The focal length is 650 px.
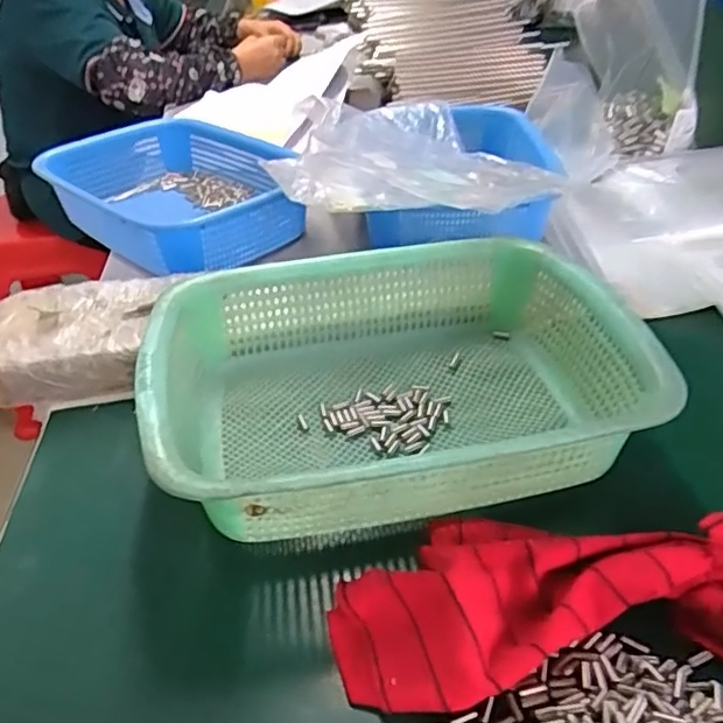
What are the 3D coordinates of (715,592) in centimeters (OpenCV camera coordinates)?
(17.1, 11.2, 31.5)

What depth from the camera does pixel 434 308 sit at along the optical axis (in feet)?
1.667

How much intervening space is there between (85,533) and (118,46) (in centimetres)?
86.9

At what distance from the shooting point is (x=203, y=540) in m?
0.373

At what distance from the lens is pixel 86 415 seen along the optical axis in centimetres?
47.7

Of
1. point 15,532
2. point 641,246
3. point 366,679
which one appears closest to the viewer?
point 366,679

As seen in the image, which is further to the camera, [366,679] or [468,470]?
[468,470]

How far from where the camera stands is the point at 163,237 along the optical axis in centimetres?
57.9

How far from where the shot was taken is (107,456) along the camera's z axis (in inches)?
17.39

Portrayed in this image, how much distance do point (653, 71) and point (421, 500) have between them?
2.151 ft

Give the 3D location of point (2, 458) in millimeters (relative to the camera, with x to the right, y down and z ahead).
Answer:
(-1015, 276, 1847)

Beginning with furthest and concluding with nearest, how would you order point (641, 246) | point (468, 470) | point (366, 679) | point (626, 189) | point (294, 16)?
point (294, 16) > point (626, 189) > point (641, 246) > point (468, 470) > point (366, 679)

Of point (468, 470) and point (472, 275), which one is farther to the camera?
point (472, 275)

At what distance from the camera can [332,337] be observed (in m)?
0.502

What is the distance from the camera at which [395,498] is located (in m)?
0.348

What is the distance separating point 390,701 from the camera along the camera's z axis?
297 millimetres

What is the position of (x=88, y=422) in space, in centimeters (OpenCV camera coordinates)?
(-19.7, 4.4, 47.1)

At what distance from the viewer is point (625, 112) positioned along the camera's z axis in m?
0.781

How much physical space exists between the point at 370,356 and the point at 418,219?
0.164 meters

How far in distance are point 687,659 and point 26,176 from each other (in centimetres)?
130.8

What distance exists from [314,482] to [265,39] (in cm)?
108.2

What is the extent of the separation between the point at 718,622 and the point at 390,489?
0.167 m

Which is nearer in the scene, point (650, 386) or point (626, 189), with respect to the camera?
point (650, 386)
